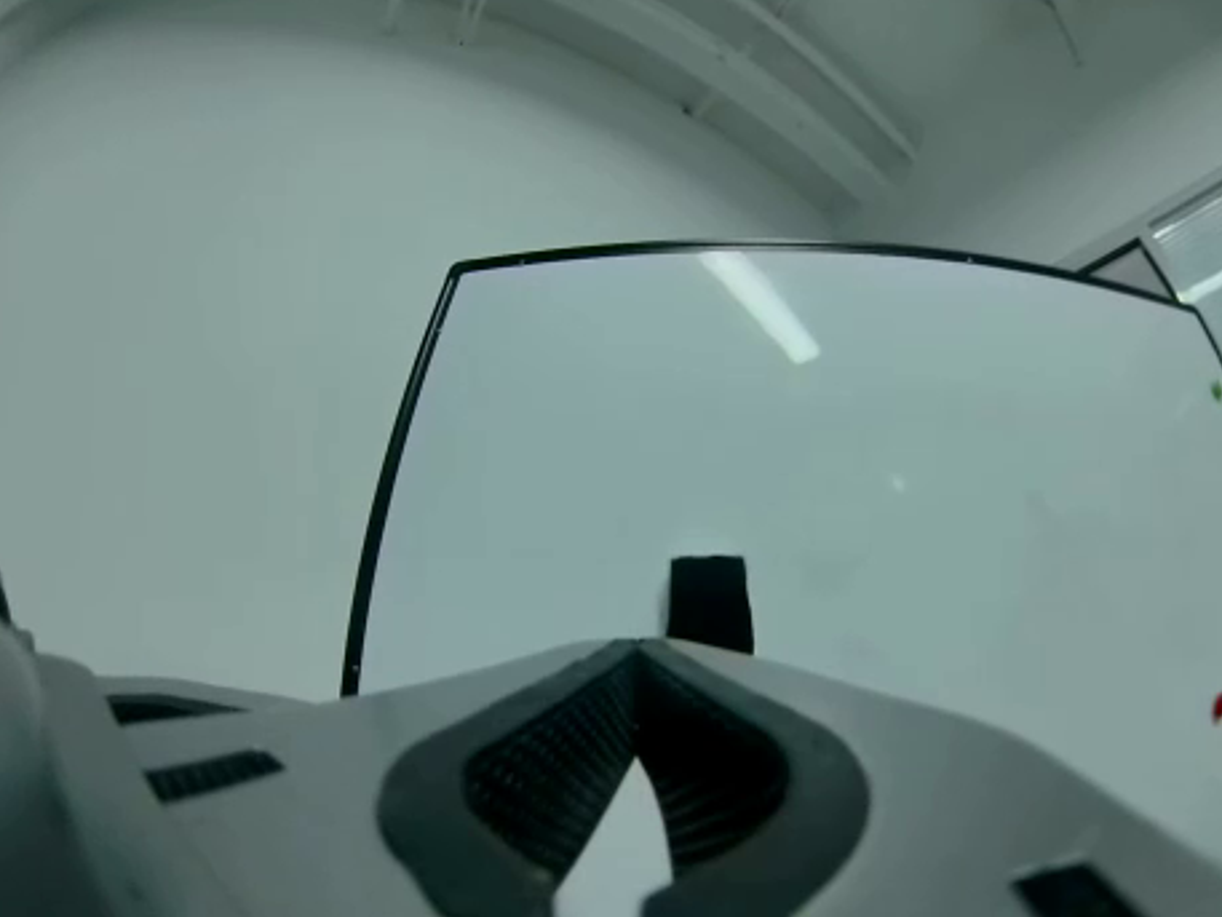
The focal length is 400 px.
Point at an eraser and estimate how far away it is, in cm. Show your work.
Pixel: (709, 605)
Edge pixels: (667, 605), (750, 605)
Size in the image = 750 − 667 = 83 px
Actual size ≈ 5.4 cm
Depth = focal length × actual size / size in the image = 400 × 5.4 / 83 = 26.0 cm
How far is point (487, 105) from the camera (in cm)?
100.7
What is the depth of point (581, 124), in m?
1.202
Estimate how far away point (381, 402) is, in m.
0.615
